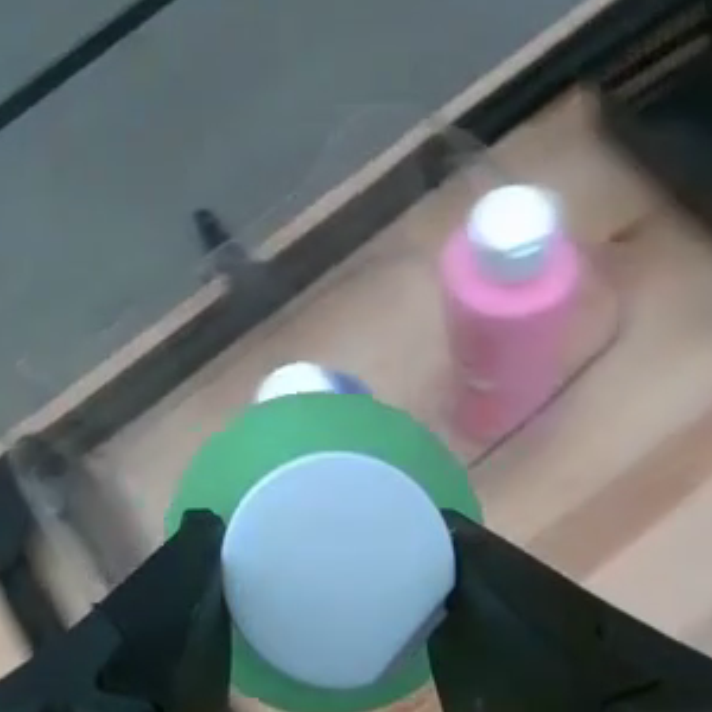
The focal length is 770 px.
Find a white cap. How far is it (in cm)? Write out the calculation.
Position in the image: (335, 544)
Edge pixels: (252, 642), (418, 487)
Apparent size = √((418 - 252)² + (642 - 487)²) = 227 px
Actual size ≈ 2.6 cm
Distance from the camera = focal length · actual size / apparent size = 770 · 2.6 / 227 = 8.8 cm
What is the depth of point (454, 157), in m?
0.47
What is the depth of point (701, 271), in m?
0.42
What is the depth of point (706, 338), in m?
0.41
